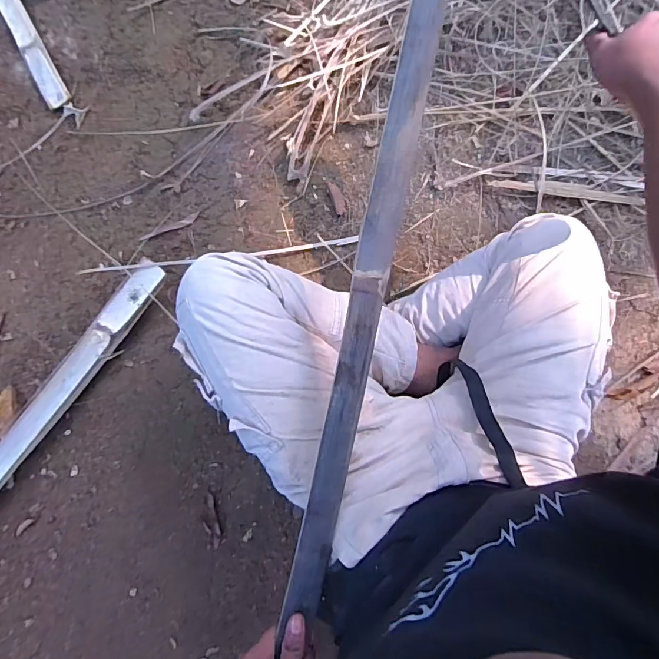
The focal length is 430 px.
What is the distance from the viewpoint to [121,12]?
84.5 cm

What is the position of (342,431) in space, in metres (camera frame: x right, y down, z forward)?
(0.016, 0.105, 0.465)

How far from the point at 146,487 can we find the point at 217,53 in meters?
0.801

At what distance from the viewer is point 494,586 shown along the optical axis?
25.0 cm

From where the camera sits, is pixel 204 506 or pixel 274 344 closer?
pixel 274 344

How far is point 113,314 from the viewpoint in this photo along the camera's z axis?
75.5 centimetres

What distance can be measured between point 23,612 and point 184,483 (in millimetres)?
362

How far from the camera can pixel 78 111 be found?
85.0 cm

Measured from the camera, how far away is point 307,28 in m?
0.753

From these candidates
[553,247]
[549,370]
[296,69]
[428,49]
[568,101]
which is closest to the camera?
[428,49]

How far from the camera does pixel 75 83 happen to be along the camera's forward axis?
2.794ft

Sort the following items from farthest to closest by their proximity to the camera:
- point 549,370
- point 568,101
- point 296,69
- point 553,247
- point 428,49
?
point 296,69
point 568,101
point 553,247
point 549,370
point 428,49

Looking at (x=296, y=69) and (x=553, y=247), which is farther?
(x=296, y=69)

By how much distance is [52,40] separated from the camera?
0.860 metres

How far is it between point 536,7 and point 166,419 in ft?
3.182

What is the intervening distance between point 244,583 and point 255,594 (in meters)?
0.025

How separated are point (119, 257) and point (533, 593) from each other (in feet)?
2.685

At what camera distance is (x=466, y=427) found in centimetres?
52.3

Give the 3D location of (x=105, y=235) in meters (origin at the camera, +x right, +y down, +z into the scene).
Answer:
(-0.412, -0.178, 0.834)

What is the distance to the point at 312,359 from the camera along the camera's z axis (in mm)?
548

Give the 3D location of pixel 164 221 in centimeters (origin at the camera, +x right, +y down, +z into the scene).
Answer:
(-30.0, -20.0, 81.4)

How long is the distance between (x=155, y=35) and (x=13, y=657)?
1.146 metres

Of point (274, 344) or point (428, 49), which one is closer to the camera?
point (428, 49)
